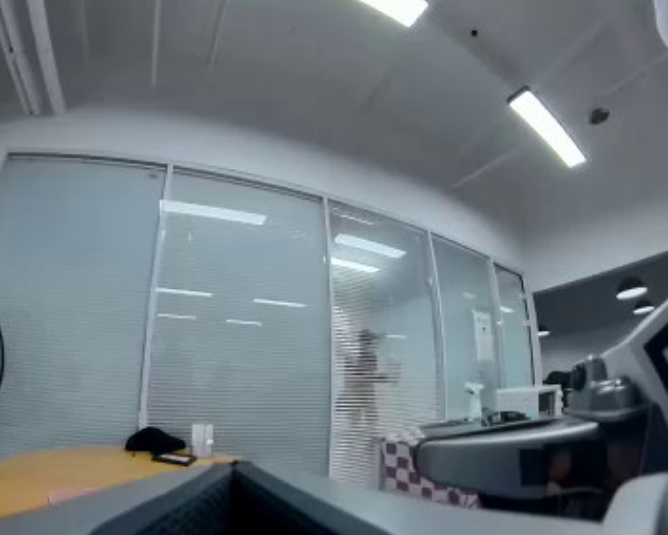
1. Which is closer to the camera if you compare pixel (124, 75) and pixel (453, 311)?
pixel (124, 75)
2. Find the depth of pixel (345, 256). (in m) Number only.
2.01
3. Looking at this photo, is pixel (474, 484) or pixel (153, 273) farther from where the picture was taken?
pixel (153, 273)
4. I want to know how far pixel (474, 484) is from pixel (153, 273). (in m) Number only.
1.50
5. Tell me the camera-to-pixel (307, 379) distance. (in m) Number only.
1.55
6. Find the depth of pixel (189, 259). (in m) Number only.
1.40
